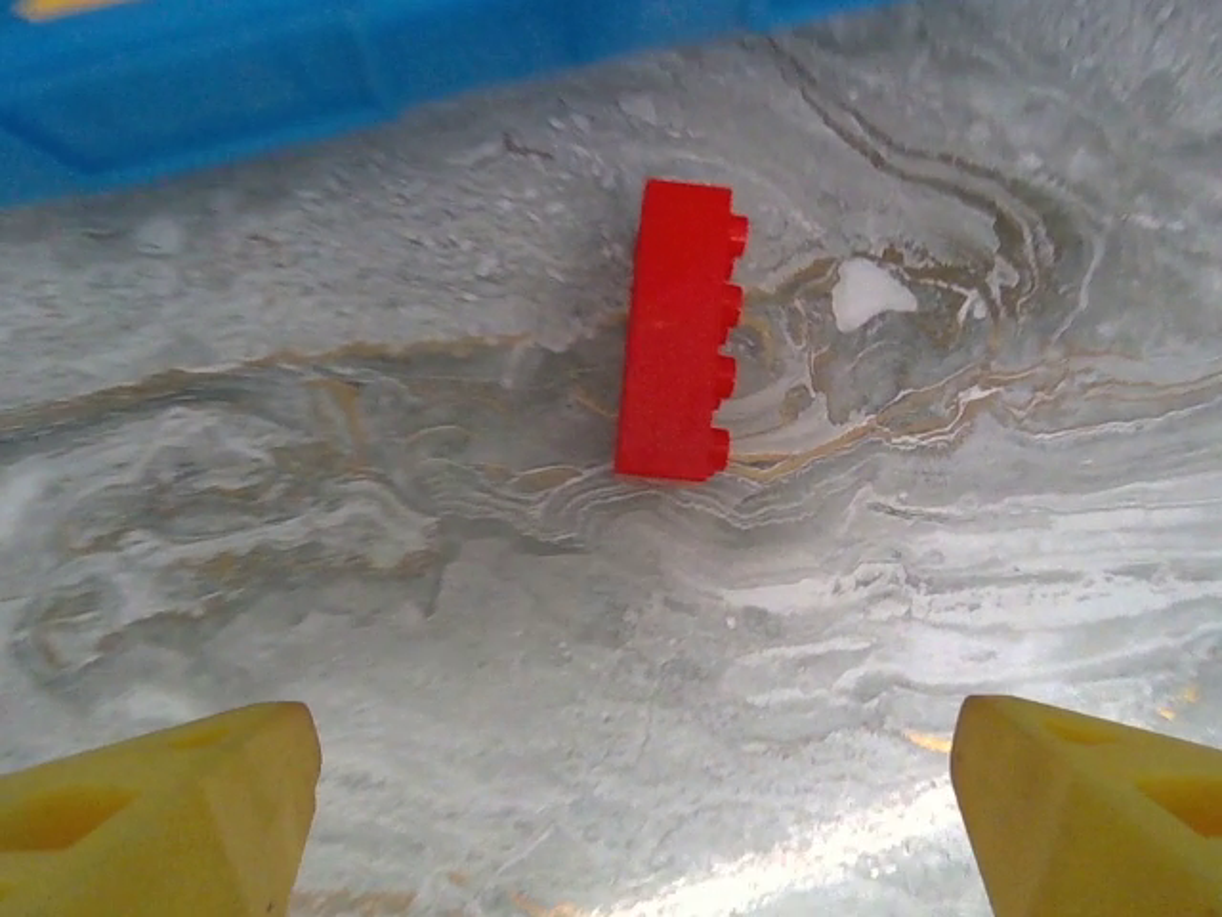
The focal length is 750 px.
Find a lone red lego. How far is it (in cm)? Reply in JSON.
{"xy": [678, 329], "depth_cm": 15.6}
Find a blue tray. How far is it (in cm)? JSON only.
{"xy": [287, 77], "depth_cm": 14.3}
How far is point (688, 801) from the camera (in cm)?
17.9
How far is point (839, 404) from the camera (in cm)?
18.8
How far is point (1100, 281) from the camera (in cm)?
19.2
